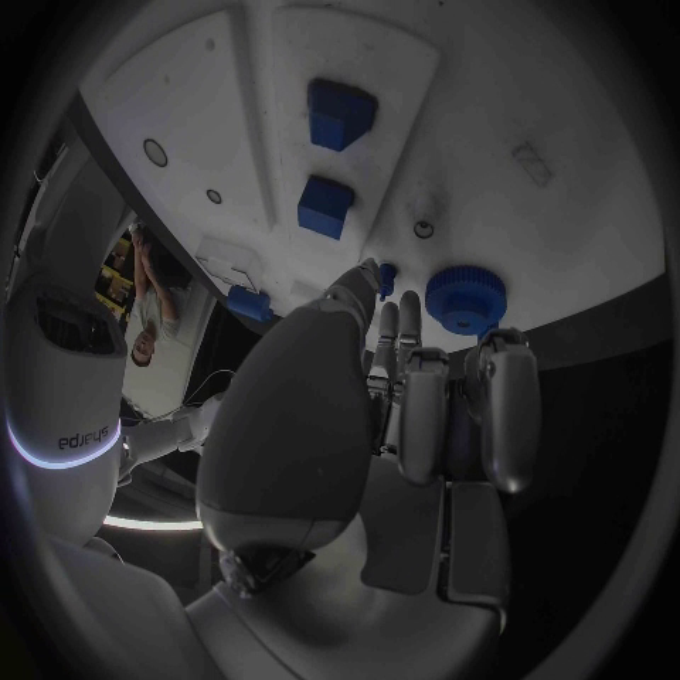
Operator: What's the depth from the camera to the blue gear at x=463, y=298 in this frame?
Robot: Roughly 11.5 cm.
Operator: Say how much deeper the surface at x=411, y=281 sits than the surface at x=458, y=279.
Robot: Roughly 3.5 cm.
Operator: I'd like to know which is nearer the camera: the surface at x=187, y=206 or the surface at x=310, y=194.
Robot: The surface at x=310, y=194.
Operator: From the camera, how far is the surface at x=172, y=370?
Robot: Roughly 126.0 cm.
